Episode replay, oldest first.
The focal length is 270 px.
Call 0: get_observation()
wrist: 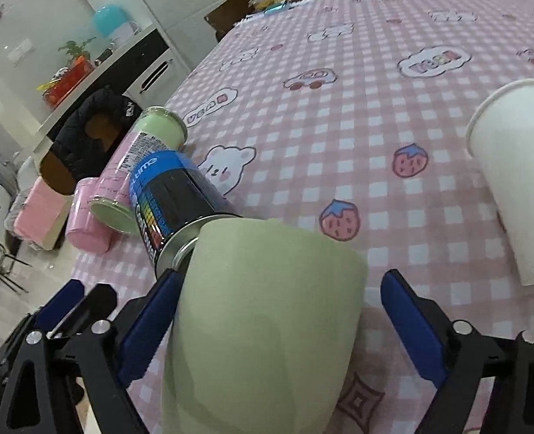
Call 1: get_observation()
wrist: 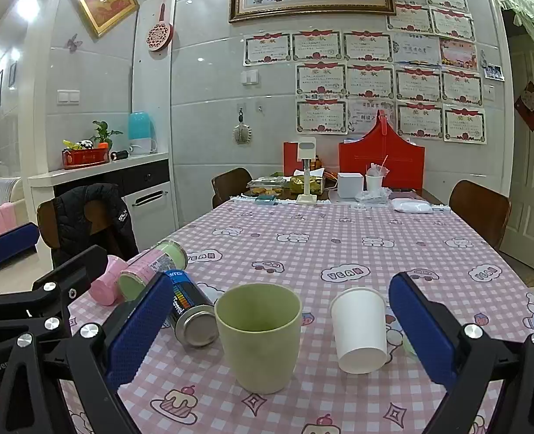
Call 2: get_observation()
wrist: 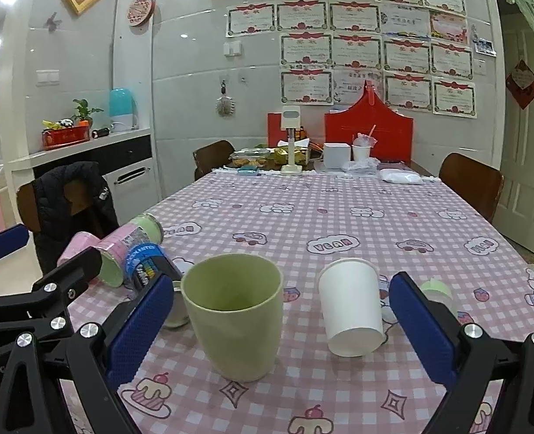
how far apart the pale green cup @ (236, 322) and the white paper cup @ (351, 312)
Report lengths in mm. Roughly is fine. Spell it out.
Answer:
One hundred fifteen millimetres.
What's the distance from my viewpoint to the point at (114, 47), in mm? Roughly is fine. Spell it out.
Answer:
One thousand three hundred seventy-six millimetres.
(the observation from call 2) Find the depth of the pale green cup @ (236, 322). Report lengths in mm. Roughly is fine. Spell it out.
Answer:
One hundred seventy-three millimetres.
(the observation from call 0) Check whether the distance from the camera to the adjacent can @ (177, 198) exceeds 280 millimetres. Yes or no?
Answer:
No.
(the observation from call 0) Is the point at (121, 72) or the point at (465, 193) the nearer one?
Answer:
The point at (465, 193).
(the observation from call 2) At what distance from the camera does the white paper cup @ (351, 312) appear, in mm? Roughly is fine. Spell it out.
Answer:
Two hundred thirty millimetres.
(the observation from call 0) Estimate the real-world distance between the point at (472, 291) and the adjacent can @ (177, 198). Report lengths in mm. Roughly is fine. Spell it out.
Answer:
One hundred seventy-three millimetres.
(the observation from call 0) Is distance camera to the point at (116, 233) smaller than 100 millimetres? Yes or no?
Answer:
No.
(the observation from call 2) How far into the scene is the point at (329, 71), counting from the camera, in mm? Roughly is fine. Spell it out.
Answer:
One thousand two hundred twenty-two millimetres.
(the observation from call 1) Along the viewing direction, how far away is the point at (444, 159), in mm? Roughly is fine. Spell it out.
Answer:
One thousand two hundred nineteen millimetres.
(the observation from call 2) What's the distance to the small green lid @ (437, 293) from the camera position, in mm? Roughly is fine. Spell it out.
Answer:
Two hundred thirty millimetres.
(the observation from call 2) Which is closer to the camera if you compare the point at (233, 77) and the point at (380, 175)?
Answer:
The point at (380, 175).
